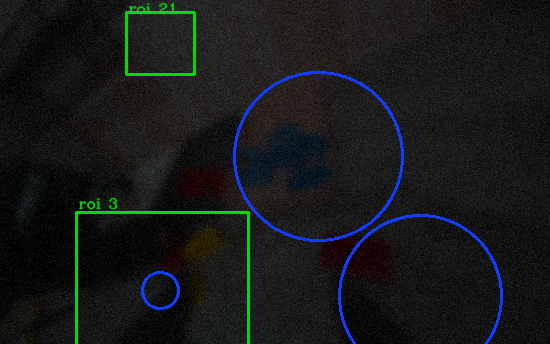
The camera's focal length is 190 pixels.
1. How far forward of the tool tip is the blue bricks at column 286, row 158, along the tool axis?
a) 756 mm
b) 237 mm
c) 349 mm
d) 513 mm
b
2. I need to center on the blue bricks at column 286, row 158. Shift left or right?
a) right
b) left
a
